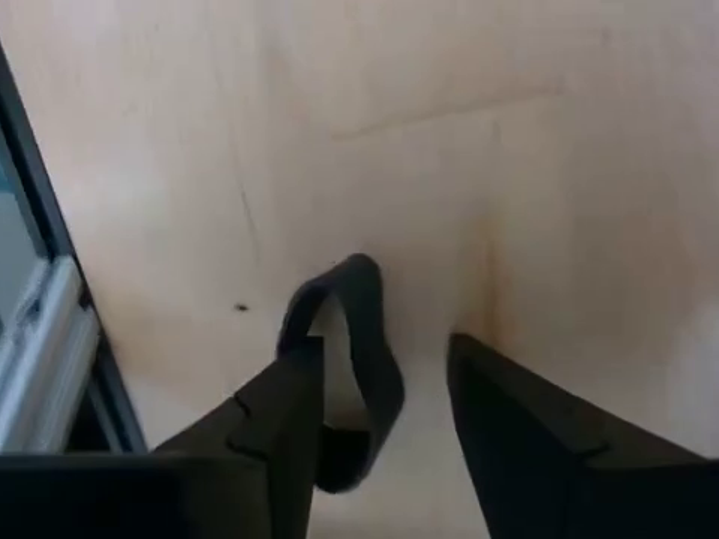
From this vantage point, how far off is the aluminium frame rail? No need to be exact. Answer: roughly 141 millimeters
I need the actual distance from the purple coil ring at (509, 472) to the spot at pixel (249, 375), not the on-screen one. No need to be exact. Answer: not in this picture
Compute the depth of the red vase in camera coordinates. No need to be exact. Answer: not visible
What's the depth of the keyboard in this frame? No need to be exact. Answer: not in frame
